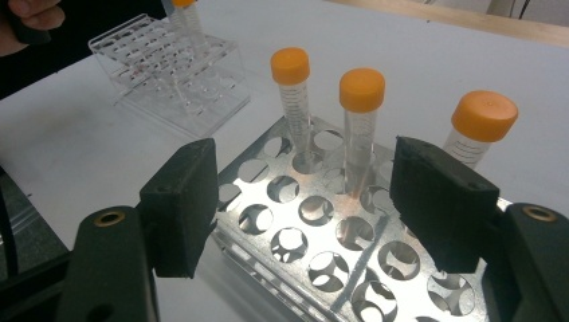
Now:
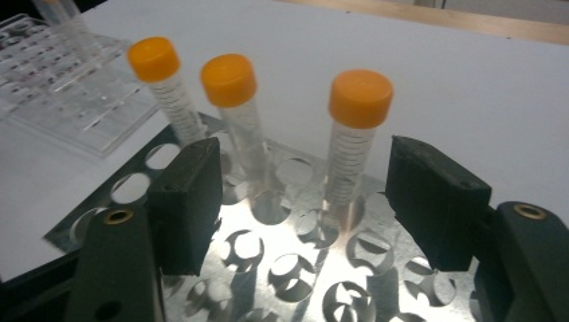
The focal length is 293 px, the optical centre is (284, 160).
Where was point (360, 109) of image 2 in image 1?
[486, 125]
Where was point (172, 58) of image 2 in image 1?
[306, 67]
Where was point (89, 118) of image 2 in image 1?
[194, 107]
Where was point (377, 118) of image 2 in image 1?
[499, 134]
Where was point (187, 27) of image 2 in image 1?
[269, 28]
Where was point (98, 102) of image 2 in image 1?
[201, 93]
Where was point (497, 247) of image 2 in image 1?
on the gripper
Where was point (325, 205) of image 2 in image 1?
hidden
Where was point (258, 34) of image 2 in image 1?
[337, 39]
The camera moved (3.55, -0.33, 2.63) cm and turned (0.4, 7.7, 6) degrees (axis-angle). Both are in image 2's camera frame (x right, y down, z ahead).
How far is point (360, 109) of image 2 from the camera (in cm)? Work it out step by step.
Match in image 1: (486, 125)
Lens distortion: small
With the camera's turn undone = (486, 125) rotated by (-0.4, -7.7, -6) degrees = (428, 112)
Parallax in x = 428 - 360 = 68 px
Pixels from centre = 428 - 284 = 144 px
Depth = (focal length * move right - pixels from centre * move ahead) / parallax = (293 * 3.55 - 144 * 2.63) / 68 = (1040.15 - 378.72) / 68 = 661.43 / 68 = 9.7 cm
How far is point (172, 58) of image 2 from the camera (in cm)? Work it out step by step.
Match in image 1: (306, 67)
Lens distortion: small
With the camera's turn undone = (306, 67) rotated by (-0.4, -7.7, -6) degrees = (257, 69)
Parallax in x = 257 - 172 = 85 px
Pixels from centre = 257 - 284 = -27 px
Depth = (focal length * move right - pixels from centre * move ahead) / parallax = (293 * 3.55 - (-27) * 2.63) / 85 = (1040.15 - (-71.01)) / 85 = 1111.16 / 85 = 13.1 cm
